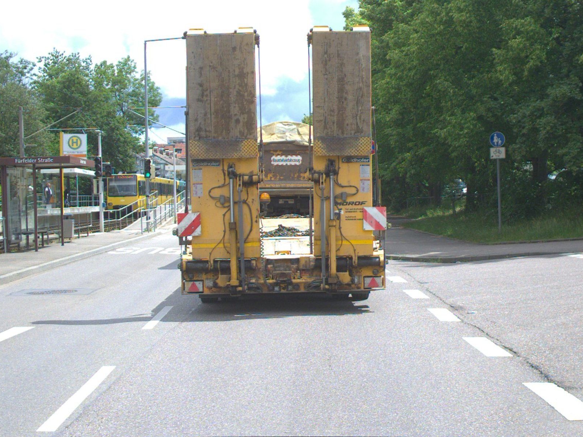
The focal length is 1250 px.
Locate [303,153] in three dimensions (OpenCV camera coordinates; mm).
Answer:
(244, -1347, 26007)

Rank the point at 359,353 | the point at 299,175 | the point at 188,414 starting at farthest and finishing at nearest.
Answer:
the point at 299,175, the point at 359,353, the point at 188,414

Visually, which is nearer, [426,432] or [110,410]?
[426,432]

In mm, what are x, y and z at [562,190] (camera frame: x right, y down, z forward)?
(9050, -933, 41664)

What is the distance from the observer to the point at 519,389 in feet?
31.4

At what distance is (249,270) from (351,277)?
1.25 m

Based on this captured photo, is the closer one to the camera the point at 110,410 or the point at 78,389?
the point at 110,410

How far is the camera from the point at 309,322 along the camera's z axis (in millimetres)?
14581

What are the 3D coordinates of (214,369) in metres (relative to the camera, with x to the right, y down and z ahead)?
(-0.66, 1.29, 10.68)

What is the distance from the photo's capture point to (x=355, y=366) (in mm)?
10906

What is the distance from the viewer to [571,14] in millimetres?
35408

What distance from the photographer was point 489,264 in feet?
80.6

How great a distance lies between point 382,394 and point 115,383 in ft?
7.12

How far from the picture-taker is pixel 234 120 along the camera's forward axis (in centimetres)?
1470

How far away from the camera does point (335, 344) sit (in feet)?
40.9

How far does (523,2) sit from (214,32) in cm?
2022

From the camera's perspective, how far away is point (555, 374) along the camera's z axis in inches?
404

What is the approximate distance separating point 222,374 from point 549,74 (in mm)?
23389

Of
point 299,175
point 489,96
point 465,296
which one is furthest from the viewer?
point 489,96

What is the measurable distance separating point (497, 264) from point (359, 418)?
1634cm

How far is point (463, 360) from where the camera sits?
11.2 metres

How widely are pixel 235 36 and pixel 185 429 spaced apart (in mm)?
7411
